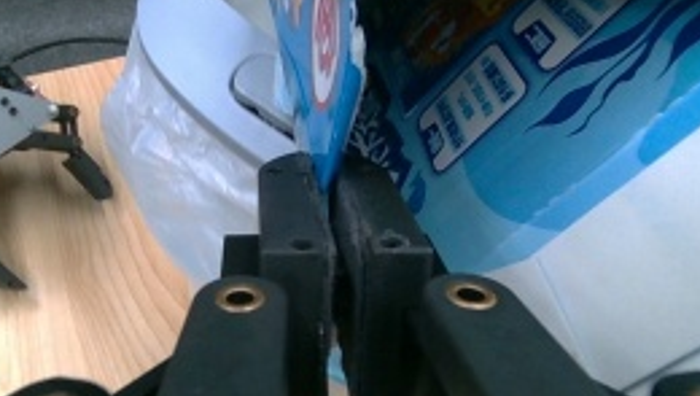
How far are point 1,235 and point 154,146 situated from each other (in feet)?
0.844

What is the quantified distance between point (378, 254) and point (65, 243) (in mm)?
382

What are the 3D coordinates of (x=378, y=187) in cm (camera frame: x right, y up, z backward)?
(0.4, 0.2, -9.5)

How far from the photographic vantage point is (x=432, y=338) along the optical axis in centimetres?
7.2

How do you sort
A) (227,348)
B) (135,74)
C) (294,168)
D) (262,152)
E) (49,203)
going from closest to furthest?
(227,348)
(294,168)
(262,152)
(135,74)
(49,203)

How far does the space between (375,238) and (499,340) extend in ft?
0.068

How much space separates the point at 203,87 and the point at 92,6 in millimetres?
1444

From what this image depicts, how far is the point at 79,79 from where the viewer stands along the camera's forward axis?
48.8 cm

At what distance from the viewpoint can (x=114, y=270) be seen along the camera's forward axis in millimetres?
394

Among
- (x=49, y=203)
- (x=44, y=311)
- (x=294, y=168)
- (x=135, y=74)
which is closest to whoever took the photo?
(x=294, y=168)

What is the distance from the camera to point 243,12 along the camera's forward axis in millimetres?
255

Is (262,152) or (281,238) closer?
(281,238)

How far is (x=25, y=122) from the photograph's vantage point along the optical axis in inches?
12.51

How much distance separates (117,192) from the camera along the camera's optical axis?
43.0 centimetres

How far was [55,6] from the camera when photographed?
1.373 metres

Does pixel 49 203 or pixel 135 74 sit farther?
pixel 49 203

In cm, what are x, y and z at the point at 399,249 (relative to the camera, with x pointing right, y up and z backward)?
(0.6, -0.7, -7.8)

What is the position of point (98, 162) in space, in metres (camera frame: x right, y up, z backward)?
(-0.200, 0.027, -0.443)

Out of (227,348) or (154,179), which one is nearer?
(227,348)

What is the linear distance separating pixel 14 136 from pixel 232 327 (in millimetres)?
312

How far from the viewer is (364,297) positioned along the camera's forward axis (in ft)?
0.260

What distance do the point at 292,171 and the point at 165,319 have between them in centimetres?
30.8

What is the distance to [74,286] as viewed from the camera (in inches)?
15.02
